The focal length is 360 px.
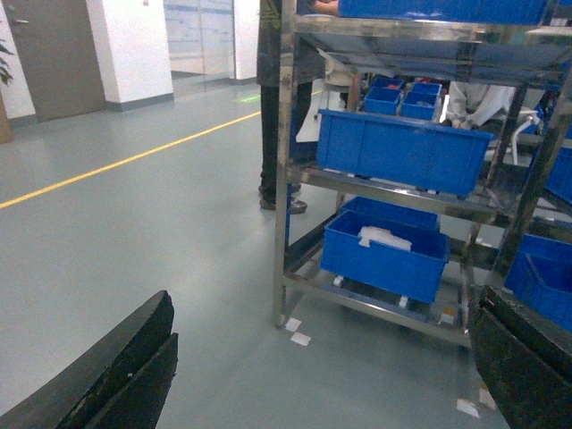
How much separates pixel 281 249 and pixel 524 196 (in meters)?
0.726

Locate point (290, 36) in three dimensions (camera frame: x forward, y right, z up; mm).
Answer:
(940, -13, 489)

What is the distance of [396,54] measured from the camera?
1.067 metres

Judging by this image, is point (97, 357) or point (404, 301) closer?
point (97, 357)

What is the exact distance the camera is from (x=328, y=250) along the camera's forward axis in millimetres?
1328

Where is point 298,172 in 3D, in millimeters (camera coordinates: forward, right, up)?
(1102, 12, 152)

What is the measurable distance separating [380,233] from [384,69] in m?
0.658

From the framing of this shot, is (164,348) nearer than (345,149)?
Yes

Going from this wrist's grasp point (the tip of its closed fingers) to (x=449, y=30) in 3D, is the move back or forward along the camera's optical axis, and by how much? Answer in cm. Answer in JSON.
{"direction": "forward", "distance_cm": 69.9}

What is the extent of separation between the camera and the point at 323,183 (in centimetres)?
108.5

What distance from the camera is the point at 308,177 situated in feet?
3.588

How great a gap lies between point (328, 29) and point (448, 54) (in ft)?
1.123

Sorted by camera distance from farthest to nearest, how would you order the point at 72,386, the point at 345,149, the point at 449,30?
the point at 345,149
the point at 449,30
the point at 72,386

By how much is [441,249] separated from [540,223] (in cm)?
53.2

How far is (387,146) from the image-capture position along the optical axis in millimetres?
1030

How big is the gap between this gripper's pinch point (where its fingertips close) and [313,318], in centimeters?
146.5

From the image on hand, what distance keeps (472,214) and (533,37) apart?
0.412m

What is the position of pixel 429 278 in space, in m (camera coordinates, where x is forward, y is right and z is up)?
(1.202, 0.448, -0.186)

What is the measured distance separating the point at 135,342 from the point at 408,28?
0.934m

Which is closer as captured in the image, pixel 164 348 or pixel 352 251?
pixel 164 348

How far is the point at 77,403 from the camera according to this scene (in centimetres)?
6.6

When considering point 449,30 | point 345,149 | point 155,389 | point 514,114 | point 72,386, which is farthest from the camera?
point 514,114

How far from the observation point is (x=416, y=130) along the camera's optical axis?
3.230 ft

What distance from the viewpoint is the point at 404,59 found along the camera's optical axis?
114.5 cm

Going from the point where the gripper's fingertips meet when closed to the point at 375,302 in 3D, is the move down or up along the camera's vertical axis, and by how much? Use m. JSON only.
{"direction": "down", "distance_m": 0.246}

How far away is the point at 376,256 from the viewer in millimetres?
1252

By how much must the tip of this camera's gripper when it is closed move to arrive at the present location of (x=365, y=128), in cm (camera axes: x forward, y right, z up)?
(94.0, 19.6, 29.6)
